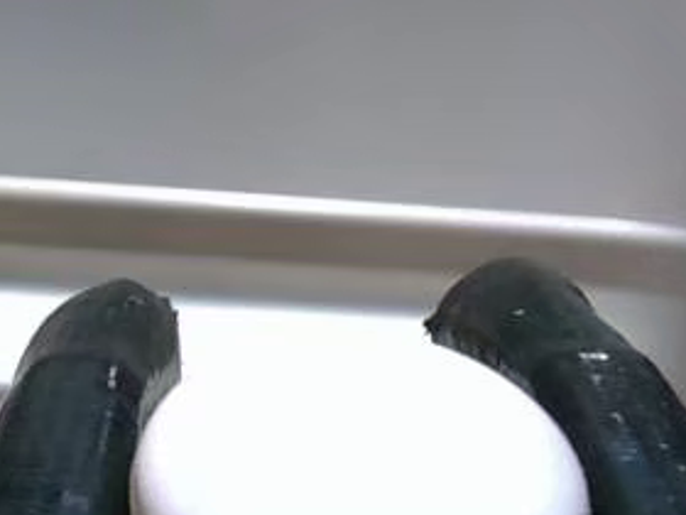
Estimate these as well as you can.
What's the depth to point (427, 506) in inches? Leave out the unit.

2.4

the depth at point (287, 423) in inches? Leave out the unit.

2.7

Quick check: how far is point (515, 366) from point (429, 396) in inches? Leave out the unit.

0.5

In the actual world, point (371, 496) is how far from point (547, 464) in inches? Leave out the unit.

0.5

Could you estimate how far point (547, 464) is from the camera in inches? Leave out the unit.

2.6

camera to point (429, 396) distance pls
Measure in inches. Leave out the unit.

2.8

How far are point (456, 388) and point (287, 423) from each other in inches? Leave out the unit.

0.5

